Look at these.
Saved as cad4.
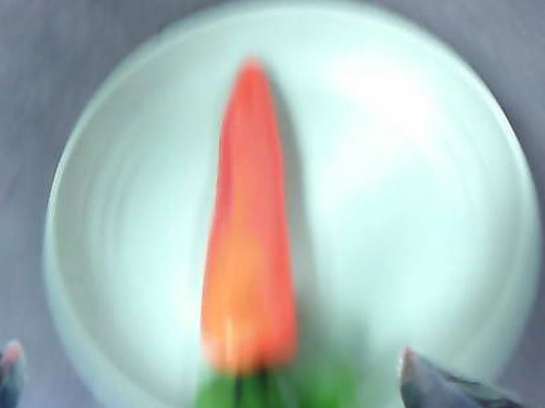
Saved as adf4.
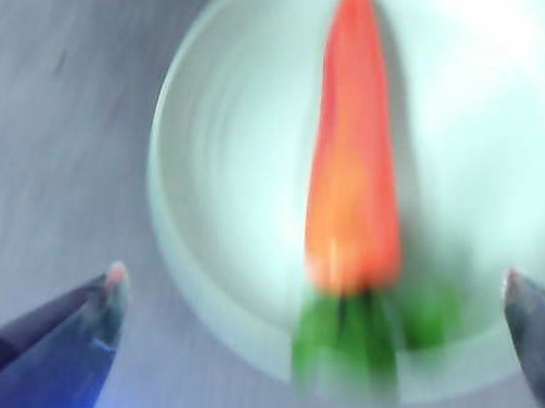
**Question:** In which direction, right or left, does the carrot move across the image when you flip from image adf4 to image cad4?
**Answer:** left

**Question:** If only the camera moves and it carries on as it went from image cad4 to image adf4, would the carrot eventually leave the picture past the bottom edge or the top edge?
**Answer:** the top edge

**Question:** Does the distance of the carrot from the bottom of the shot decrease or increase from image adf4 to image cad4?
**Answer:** decrease

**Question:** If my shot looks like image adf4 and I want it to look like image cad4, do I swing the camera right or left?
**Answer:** right

